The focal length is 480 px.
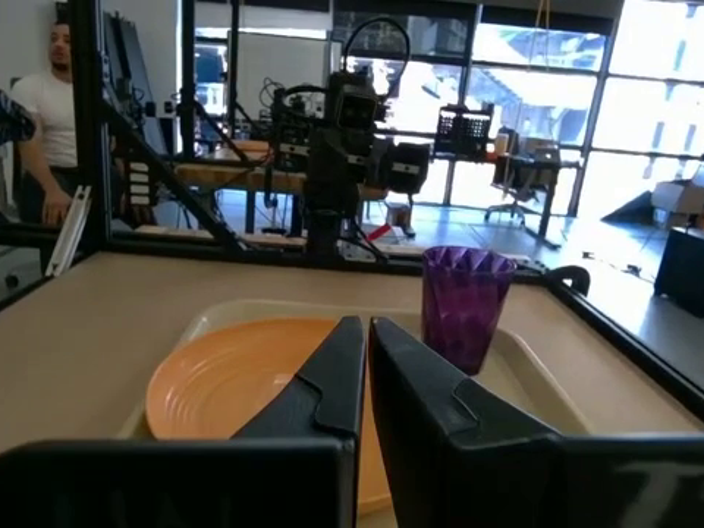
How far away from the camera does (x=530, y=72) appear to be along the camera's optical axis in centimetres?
334.8

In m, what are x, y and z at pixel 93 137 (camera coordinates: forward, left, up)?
(0.585, 0.330, 0.162)

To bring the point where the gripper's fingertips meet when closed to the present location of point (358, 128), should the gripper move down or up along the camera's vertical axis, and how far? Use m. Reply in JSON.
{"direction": "up", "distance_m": 0.182}

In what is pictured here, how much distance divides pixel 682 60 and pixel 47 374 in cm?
401.7

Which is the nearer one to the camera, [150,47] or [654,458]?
[654,458]

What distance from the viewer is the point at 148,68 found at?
278.5 centimetres

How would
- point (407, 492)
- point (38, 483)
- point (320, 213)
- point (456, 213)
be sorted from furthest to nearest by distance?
point (456, 213) → point (320, 213) → point (407, 492) → point (38, 483)

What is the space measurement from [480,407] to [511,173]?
280.4 cm

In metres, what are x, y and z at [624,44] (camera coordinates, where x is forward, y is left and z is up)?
(3.201, -1.808, 1.460)

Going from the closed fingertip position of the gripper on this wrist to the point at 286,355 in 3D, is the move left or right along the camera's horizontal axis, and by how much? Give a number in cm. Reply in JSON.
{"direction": "left", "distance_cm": 6.3}

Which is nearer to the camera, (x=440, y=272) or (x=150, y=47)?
(x=440, y=272)

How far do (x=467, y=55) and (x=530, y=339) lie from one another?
3296 millimetres

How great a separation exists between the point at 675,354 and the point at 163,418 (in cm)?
196.3

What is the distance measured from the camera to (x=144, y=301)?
503 mm

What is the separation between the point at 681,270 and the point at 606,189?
1220mm

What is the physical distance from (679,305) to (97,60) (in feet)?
8.110

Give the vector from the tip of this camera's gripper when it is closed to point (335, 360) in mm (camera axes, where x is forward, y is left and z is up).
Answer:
(-30, 9, 3)

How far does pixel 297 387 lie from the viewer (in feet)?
0.230

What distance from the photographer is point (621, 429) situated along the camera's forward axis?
0.386 metres

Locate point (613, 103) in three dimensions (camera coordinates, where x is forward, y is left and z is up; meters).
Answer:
(3.269, -1.775, 1.091)

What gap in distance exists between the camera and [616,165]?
10.604ft

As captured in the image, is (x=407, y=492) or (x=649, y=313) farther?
(x=649, y=313)

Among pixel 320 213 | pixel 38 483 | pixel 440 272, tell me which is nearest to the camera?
pixel 38 483

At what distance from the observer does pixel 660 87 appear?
3228 mm

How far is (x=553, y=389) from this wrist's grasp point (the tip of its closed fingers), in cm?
35.2

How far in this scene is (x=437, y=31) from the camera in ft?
10.999

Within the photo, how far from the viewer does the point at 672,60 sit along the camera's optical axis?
321.6cm
